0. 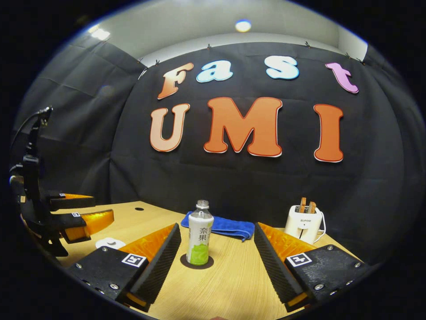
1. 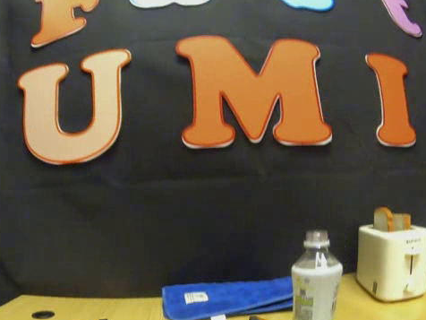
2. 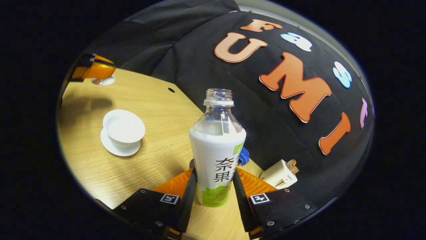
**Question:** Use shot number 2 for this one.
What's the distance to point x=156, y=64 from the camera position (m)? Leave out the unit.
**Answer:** 0.638

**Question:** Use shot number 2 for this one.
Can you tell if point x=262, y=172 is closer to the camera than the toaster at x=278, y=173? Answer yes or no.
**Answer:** No

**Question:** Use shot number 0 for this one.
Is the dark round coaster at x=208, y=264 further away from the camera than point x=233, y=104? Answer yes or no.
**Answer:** No

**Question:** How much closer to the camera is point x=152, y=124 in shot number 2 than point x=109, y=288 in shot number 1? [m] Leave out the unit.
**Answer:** 0.380

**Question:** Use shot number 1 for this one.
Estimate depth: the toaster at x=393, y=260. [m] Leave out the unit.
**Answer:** 0.461

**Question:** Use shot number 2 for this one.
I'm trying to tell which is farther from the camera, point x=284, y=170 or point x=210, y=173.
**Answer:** point x=284, y=170

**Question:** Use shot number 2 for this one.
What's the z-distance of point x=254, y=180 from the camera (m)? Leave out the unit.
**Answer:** 0.096

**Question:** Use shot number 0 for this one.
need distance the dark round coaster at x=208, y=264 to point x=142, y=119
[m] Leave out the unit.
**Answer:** 0.966

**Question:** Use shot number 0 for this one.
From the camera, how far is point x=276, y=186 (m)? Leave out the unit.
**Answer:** 0.521

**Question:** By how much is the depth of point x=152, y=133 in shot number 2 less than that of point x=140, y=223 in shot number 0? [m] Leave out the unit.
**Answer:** 0.216

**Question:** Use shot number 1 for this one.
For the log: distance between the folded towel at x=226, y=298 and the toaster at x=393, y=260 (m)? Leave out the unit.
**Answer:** 0.382

